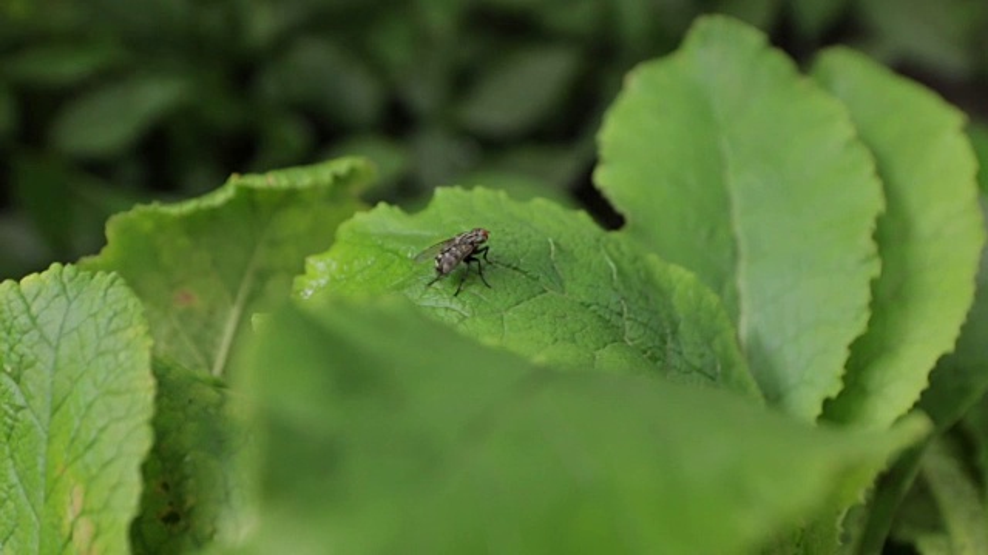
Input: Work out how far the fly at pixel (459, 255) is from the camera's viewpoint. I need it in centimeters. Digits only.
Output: 23.4
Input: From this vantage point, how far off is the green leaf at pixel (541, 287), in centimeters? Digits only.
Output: 23.5
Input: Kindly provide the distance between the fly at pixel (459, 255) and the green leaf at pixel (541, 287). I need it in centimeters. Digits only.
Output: 1.2
